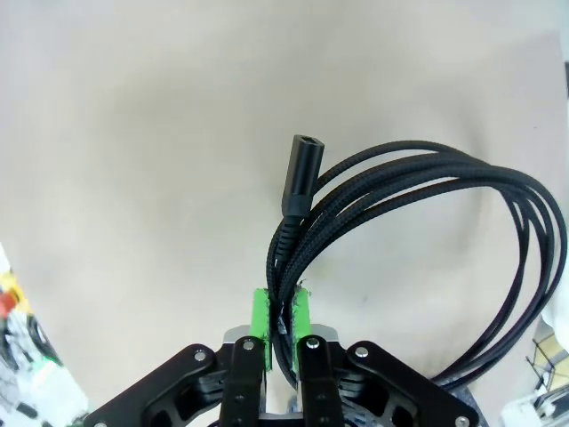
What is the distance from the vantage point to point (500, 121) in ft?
0.647

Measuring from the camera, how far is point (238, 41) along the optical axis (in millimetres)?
192

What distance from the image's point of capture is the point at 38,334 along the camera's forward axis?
0.490m

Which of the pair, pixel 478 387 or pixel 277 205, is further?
pixel 478 387

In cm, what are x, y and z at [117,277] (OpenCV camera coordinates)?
(-15.5, 5.3, 26.9)

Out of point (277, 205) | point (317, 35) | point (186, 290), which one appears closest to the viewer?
point (317, 35)

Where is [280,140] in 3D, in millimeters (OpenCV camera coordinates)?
(-3, -54, 216)

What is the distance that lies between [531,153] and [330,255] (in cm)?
18.9

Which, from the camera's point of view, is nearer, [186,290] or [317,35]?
[317,35]

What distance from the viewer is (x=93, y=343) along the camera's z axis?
1.012ft

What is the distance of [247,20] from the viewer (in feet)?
0.610

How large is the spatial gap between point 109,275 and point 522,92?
0.388 metres

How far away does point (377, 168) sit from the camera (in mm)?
130

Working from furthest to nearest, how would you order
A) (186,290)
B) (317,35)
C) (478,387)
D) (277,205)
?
(478,387) > (186,290) > (277,205) > (317,35)

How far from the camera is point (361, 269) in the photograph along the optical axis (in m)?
0.250

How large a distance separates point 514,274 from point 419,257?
4.24 inches

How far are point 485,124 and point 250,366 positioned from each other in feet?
0.738

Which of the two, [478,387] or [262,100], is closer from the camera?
[262,100]

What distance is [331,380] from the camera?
88 mm

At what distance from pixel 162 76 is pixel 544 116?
0.300 m

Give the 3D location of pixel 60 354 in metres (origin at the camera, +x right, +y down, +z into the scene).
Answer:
(-0.298, 0.178, 0.327)

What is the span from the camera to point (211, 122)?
0.701ft

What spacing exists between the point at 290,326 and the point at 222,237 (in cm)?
11.4
